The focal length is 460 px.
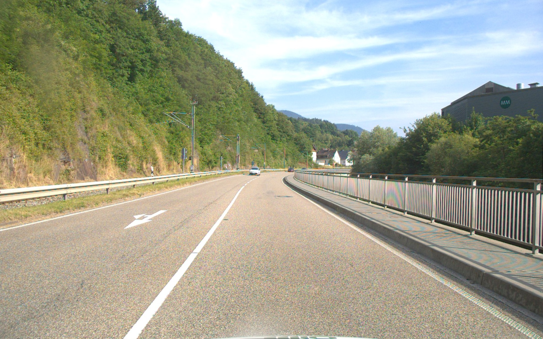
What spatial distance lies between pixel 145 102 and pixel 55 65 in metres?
33.8

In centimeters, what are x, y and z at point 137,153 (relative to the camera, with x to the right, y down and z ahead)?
(-1706, -158, 5629)

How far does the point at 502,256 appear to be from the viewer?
23.6ft

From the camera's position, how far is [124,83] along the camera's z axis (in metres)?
64.4

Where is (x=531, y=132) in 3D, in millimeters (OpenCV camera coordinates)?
(25130, -3229, 44968)

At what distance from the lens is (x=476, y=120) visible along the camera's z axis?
74.0 metres

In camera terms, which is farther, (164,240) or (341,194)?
(341,194)

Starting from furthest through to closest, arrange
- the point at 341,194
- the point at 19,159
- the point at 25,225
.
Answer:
the point at 19,159
the point at 341,194
the point at 25,225

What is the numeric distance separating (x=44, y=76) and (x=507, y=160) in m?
46.0

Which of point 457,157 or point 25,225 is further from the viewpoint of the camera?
point 457,157

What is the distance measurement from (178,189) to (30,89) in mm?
13080

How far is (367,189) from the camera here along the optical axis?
63.8 ft

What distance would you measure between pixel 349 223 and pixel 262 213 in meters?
3.55

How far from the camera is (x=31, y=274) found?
6.25 meters

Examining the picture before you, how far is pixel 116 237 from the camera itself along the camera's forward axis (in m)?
9.67

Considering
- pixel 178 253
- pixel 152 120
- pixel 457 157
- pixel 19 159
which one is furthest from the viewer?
pixel 152 120

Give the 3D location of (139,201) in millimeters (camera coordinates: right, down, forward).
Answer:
(-5762, 1386, 19216)

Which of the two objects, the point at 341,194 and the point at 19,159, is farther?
the point at 19,159

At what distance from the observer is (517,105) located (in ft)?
250

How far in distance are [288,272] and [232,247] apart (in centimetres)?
221

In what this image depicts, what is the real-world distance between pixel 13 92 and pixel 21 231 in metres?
23.8

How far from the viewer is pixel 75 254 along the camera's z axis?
25.4ft

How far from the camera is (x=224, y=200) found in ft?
70.6
